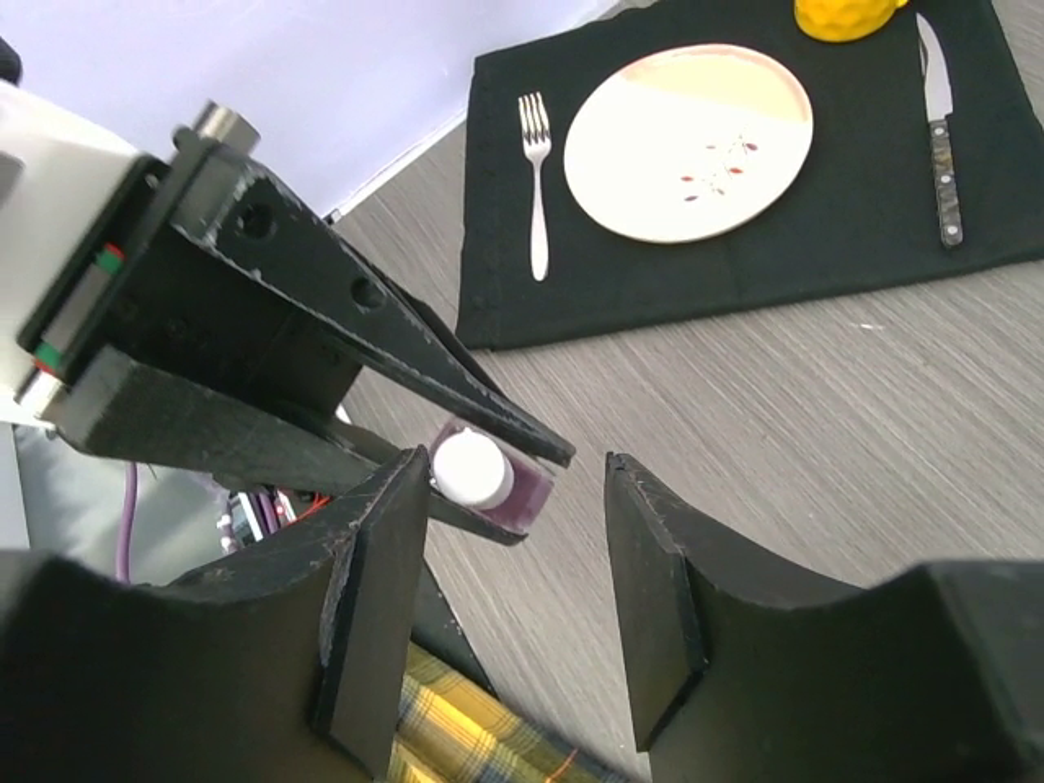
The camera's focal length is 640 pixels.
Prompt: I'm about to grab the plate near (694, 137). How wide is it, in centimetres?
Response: 20.8 cm

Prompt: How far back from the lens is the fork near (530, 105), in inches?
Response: 24.4 in

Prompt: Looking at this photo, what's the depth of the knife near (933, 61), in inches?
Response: 20.1 in

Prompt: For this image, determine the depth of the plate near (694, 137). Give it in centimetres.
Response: 55.1 cm

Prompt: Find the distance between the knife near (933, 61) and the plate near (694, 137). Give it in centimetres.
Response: 19.4 cm

